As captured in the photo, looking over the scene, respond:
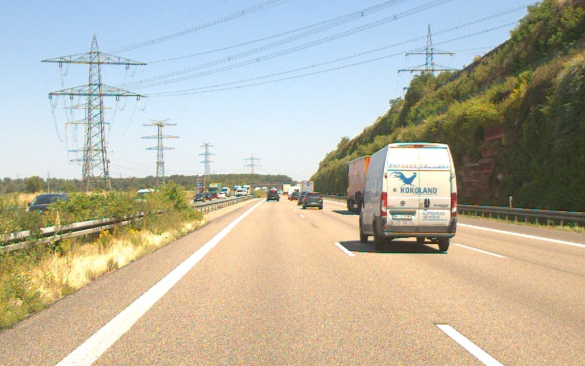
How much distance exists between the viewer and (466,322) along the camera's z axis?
10767 millimetres

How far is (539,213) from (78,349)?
38855 mm

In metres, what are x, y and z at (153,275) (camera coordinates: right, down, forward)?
(-2.47, 1.57, 16.27)

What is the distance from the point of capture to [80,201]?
2311 cm

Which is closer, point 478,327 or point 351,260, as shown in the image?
point 478,327

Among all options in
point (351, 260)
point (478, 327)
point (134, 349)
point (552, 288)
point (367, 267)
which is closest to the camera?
point (134, 349)

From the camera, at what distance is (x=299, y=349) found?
28.8 ft

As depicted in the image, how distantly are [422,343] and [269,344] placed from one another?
60.8 inches

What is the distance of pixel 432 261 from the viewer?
66.4ft

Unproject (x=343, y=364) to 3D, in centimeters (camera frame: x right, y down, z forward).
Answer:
(44, 152, 804)

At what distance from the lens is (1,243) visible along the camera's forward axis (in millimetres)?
13289

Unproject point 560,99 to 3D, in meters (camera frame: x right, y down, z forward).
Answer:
(15.62, -4.62, 53.40)

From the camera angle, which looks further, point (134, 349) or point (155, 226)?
point (155, 226)

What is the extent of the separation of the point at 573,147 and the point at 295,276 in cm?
3643

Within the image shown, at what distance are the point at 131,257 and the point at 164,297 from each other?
6.91 metres

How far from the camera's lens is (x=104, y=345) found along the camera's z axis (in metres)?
8.88

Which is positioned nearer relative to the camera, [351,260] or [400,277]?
[400,277]

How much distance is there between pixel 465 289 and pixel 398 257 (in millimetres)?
6944

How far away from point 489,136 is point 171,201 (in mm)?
39046

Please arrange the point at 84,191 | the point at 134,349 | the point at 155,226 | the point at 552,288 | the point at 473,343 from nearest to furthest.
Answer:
the point at 134,349 < the point at 473,343 < the point at 552,288 < the point at 84,191 < the point at 155,226

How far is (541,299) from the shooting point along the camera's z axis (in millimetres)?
13383

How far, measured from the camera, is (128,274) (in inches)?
642

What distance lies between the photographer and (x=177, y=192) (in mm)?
42007
